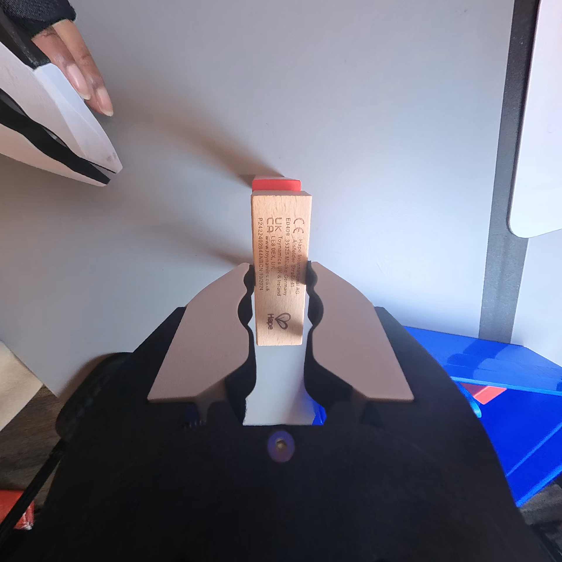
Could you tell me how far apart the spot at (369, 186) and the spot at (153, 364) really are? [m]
About 0.236 metres apart.

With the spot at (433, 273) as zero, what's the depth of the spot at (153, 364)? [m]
I'd say -0.207 metres.

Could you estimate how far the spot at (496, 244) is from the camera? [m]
Somewhere near 0.269 metres.

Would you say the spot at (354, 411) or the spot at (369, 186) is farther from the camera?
Looks like the spot at (369, 186).

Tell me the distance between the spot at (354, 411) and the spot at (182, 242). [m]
~0.227 metres

